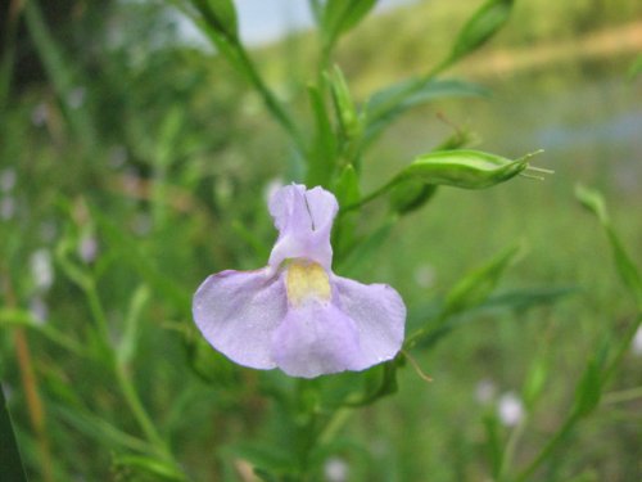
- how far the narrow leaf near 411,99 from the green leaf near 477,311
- 34 millimeters
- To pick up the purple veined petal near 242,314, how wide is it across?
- 10 millimeters
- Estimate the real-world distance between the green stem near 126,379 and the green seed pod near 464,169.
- 79 millimeters
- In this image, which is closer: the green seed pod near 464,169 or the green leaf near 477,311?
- the green seed pod
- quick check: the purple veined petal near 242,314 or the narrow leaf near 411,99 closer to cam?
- the purple veined petal
